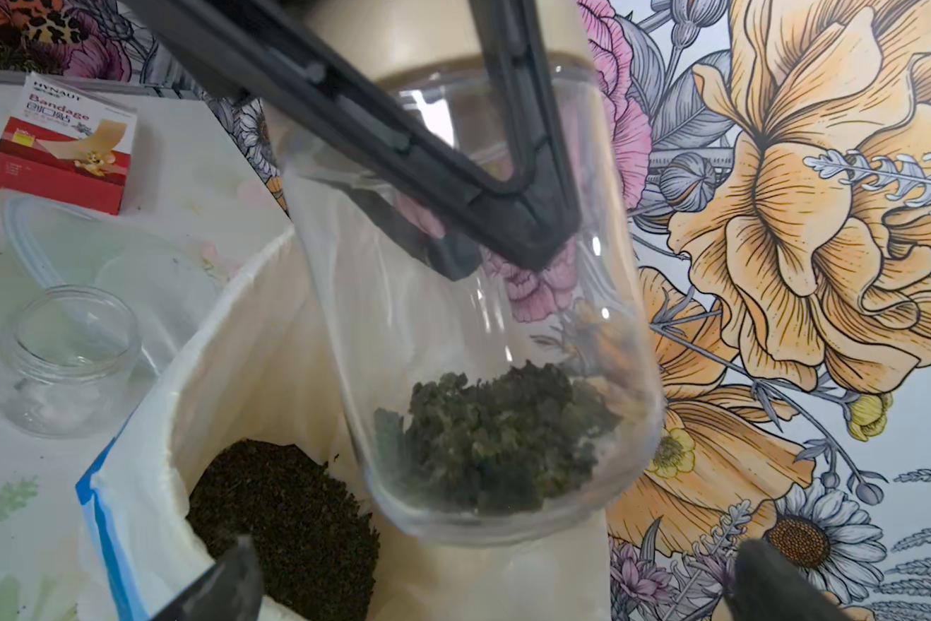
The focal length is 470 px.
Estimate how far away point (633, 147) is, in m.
0.47
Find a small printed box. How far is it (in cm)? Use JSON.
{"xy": [63, 150], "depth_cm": 50.4}
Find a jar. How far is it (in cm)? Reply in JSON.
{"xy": [73, 335], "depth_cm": 44.4}
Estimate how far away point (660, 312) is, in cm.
49.8
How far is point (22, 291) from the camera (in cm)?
44.1
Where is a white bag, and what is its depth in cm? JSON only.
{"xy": [482, 620], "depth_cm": 28.9}
